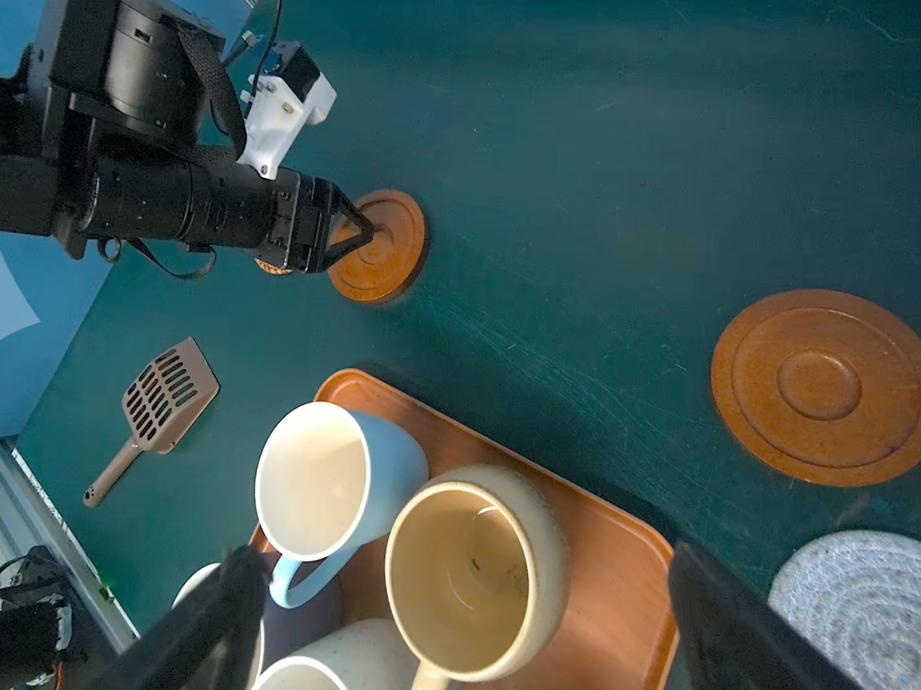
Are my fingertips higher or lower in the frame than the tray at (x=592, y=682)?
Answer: In the frame, the fingertips appear higher than the tray at (x=592, y=682).
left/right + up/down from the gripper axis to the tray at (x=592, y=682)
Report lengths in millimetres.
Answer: The alignment correction needed for the tray at (x=592, y=682) in gripper coordinates is 84mm right and 212mm down.
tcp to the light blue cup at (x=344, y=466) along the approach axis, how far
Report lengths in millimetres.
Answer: Approx. 169mm.
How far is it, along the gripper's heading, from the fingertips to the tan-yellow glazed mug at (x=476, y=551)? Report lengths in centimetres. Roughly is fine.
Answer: I'd say 14cm.
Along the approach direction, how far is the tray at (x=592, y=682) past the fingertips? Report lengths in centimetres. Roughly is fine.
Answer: 8cm more.
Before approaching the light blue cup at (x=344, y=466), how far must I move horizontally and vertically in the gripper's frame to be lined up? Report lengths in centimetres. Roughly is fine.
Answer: It's 8cm left and 14cm down in the gripper's frame.
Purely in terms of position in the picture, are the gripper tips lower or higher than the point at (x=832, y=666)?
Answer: In the picture, the gripper tips appear higher than the point at (x=832, y=666).
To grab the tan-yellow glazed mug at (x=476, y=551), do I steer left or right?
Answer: I'm going with right.
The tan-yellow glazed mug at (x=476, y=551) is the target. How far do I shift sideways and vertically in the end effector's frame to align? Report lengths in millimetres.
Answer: Shift 17mm right and 183mm down.
